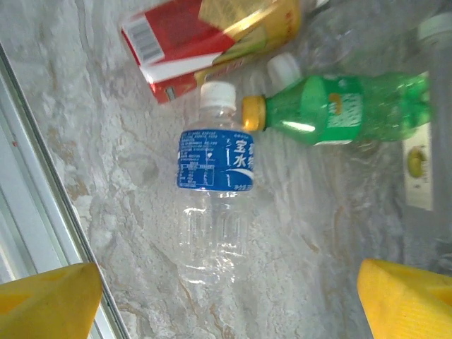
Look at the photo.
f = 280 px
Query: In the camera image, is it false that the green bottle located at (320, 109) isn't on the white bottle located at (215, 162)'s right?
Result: Yes.
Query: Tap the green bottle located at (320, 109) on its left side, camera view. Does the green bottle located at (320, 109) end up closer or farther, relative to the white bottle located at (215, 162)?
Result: Farther.
